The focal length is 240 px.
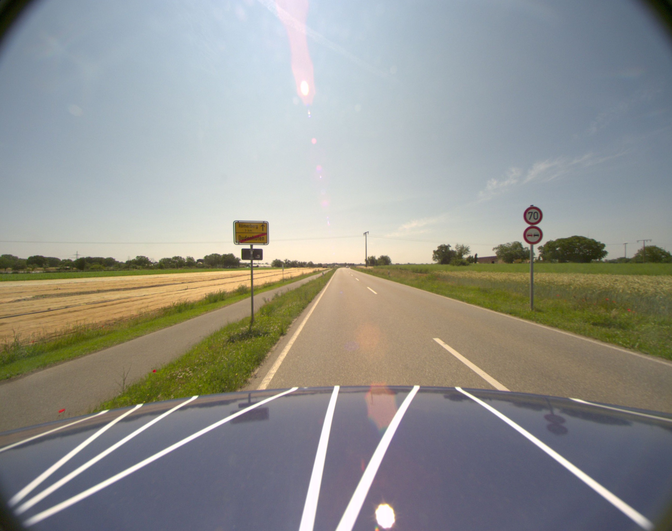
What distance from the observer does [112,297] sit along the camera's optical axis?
21.7m

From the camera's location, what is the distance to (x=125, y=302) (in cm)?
1750

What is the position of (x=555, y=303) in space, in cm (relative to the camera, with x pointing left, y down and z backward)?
(-781, 127, -843)

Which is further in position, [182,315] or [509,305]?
[182,315]

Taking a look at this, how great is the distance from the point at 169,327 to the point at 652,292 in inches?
586

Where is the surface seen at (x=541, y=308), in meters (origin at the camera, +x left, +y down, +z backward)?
(-6.84, 1.36, -7.89)

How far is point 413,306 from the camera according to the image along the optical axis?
30.8 ft

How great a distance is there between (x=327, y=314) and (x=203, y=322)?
4957mm

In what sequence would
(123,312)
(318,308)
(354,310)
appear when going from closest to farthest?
(354,310) < (318,308) < (123,312)

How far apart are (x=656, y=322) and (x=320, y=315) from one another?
857 centimetres

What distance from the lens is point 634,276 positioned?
16550 mm

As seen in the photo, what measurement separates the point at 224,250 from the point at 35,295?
119ft

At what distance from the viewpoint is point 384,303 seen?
9.93 metres

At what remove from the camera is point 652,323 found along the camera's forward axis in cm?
566

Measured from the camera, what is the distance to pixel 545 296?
9575mm

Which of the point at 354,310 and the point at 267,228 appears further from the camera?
the point at 354,310

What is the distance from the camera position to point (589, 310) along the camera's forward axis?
7.50m

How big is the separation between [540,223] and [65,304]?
2949 cm

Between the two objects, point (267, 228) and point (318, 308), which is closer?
point (267, 228)

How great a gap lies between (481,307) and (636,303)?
12.5ft

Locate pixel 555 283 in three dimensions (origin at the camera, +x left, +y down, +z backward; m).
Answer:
(-8.92, 0.62, -9.65)

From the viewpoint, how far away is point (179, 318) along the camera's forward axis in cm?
974

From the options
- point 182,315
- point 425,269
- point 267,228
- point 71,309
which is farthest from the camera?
point 425,269
